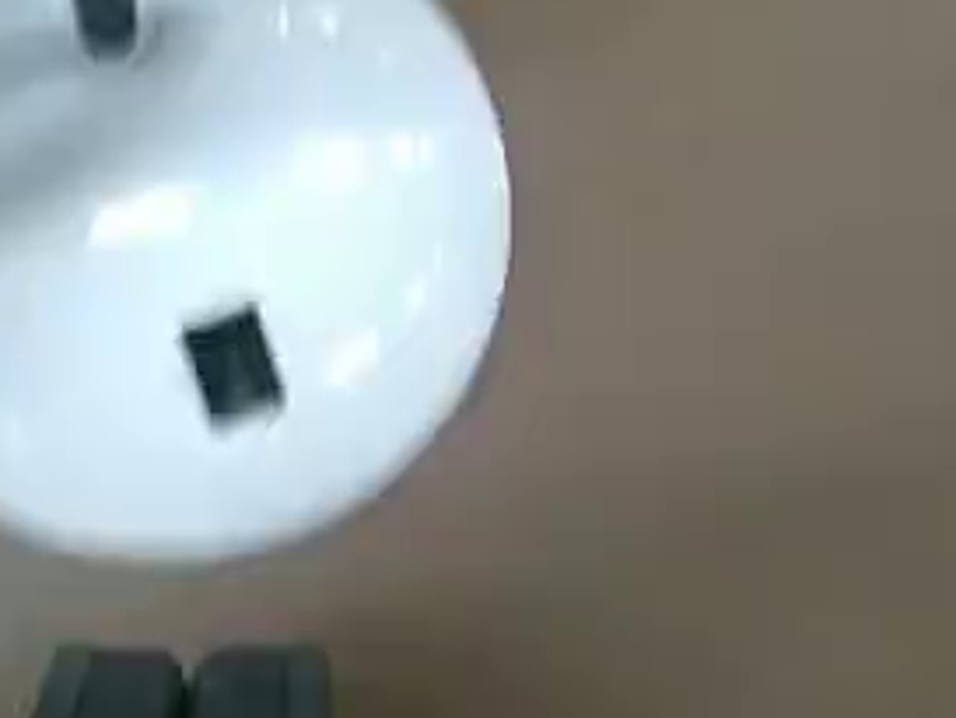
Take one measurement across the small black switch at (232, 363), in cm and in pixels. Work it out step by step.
Physical span ≈ 1.9 cm
Opposite edges: (216, 317), (252, 416)
Apparent span = √((252 − 216)² + (416 − 317)²) = 105 px
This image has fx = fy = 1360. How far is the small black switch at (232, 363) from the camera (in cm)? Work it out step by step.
Depth = focal length × physical span ÷ apparent span = 1360 × 1.9 ÷ 105 = 24.6 cm
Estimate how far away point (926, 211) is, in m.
0.291
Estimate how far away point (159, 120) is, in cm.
26.7
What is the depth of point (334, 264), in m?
0.269
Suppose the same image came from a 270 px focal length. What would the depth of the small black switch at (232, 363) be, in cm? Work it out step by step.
Depth = focal length × physical span ÷ apparent span = 270 × 1.9 ÷ 105 = 4.9 cm
